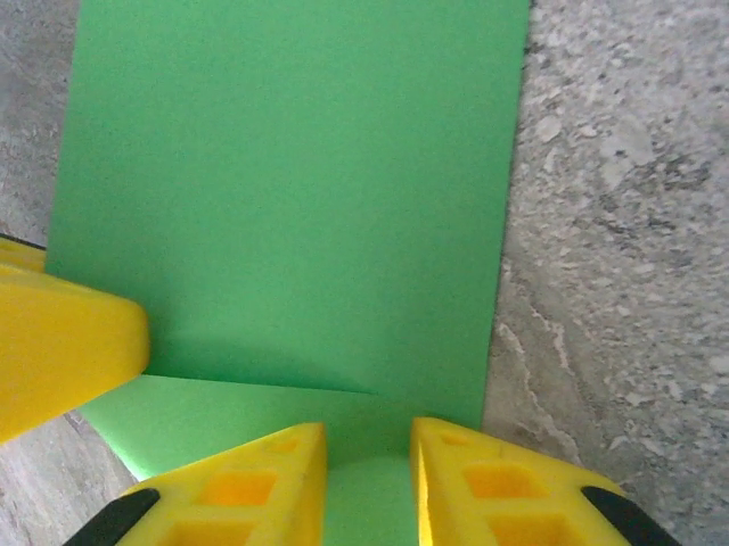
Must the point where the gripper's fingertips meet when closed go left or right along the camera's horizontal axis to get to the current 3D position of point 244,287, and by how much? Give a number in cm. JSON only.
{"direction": "left", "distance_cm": 2.9}

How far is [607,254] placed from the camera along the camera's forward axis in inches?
2.88

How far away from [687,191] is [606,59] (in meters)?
0.024

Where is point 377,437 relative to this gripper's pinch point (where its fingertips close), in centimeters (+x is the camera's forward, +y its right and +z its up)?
(0.2, 0.1, 0.0)

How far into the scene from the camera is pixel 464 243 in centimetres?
8.3

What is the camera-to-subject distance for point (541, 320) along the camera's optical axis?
0.080 m

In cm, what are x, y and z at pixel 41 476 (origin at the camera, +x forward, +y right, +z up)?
(19.0, -14.0, -8.7)

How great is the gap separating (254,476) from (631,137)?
81 mm

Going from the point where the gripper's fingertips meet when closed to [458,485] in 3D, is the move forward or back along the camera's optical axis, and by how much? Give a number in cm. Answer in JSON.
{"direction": "back", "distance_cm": 2.9}

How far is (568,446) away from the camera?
80 millimetres

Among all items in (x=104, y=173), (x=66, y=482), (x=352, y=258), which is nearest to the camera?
(x=352, y=258)

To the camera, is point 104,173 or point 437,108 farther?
point 104,173

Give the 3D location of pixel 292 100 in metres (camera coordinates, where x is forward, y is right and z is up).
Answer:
(0.094, -0.016, 0.037)

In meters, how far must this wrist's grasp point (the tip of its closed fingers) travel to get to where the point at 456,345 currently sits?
0.028

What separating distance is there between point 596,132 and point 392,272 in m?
0.043

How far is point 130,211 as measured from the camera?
10.9 centimetres

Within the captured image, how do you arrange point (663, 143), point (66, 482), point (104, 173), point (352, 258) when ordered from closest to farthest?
1. point (663, 143)
2. point (352, 258)
3. point (104, 173)
4. point (66, 482)

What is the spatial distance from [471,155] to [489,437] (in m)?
0.051

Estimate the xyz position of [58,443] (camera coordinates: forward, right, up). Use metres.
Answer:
(0.178, -0.124, -0.069)

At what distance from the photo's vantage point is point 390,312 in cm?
9.0

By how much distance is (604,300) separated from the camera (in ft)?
0.244

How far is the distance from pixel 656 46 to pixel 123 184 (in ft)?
0.376

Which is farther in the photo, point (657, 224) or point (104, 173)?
point (104, 173)

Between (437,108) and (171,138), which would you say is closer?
(437,108)

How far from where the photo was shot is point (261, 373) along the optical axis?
0.330 ft

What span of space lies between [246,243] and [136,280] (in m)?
0.030

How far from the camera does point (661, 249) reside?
0.069m
